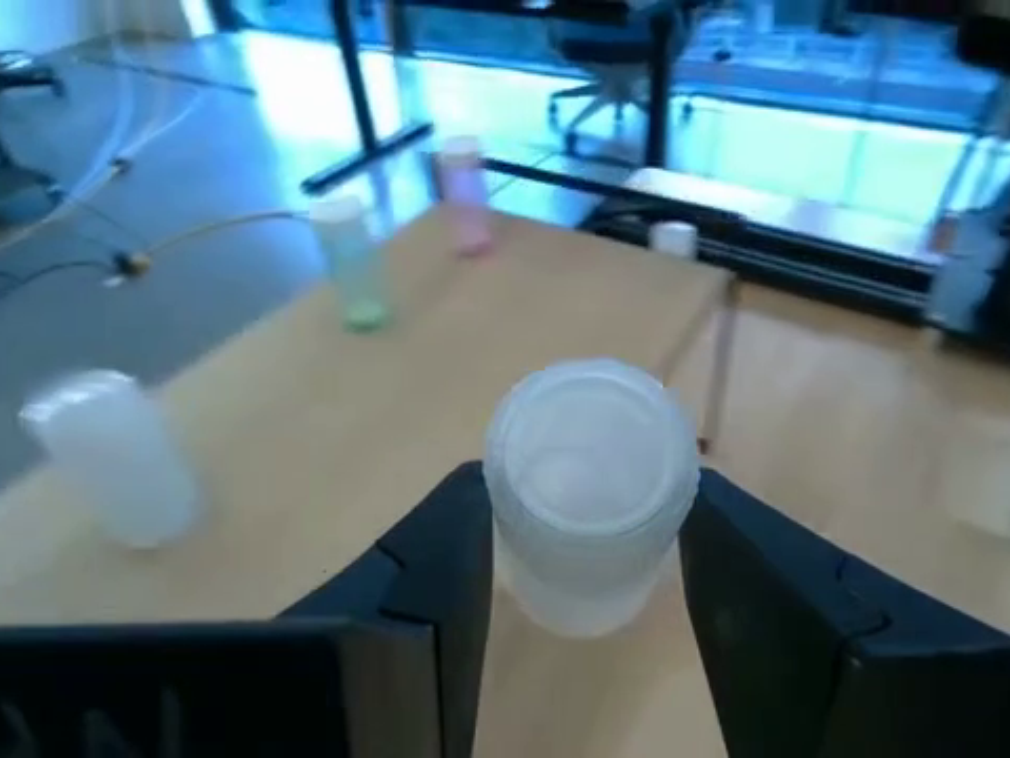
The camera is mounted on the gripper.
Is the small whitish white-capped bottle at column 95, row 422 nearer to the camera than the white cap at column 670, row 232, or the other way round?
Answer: The nearer one is the small whitish white-capped bottle.
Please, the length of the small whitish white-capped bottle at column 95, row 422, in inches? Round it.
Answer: I'd put the small whitish white-capped bottle at column 95, row 422 at 3 inches.
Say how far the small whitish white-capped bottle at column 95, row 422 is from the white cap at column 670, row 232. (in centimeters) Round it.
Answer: About 45 centimeters, straight-line.
